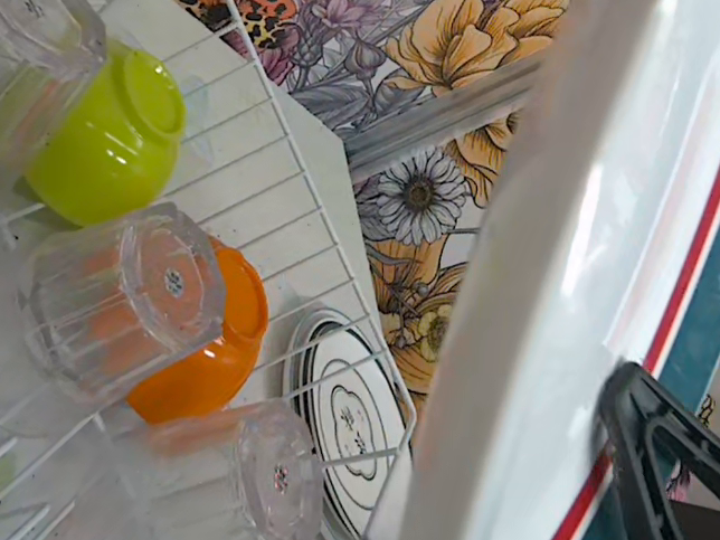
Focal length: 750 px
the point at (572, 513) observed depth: 0.175 meters.
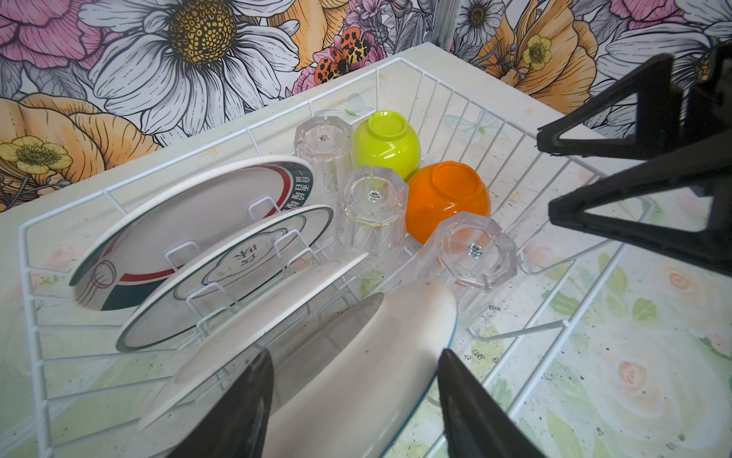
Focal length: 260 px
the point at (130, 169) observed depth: 0.407 meters.
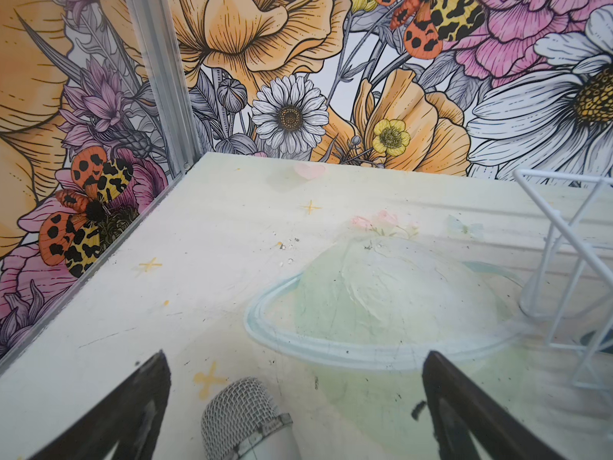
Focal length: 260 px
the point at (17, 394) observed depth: 0.177 meters.
